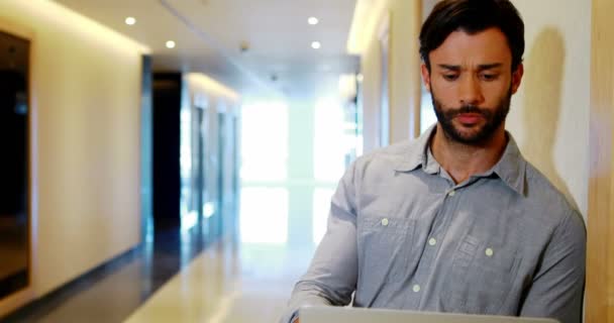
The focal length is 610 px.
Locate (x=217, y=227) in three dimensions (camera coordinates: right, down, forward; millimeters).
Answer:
(-1724, 1276, 11836)

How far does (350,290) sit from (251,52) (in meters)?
8.10

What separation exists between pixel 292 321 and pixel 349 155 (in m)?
11.9

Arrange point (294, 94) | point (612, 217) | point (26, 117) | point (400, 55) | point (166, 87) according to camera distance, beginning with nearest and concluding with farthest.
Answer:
point (612, 217) < point (400, 55) < point (26, 117) < point (166, 87) < point (294, 94)

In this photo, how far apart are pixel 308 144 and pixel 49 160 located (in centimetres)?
2012

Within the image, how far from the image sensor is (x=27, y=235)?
18.7 feet

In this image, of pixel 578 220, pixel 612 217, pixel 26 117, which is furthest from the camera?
pixel 26 117

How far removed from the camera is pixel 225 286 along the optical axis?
689cm

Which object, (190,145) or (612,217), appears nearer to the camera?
(612,217)

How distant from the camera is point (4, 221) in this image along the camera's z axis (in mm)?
5215

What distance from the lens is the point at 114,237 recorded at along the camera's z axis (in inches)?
325

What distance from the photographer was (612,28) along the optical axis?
113 centimetres

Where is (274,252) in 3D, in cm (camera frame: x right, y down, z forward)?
(-48, 133, 892)

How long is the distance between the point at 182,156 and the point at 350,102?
435cm

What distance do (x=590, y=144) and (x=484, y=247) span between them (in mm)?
316

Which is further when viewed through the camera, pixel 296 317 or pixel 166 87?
pixel 166 87

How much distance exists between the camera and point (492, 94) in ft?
4.49

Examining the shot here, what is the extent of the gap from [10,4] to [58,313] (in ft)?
9.40

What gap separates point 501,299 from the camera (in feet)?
4.42

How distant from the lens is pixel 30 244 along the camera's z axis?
5750 millimetres

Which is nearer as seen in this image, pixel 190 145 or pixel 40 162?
pixel 40 162

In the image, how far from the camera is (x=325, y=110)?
25.8 m

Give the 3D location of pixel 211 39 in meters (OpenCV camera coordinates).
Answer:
(-1.27, -1.62, 8.16)
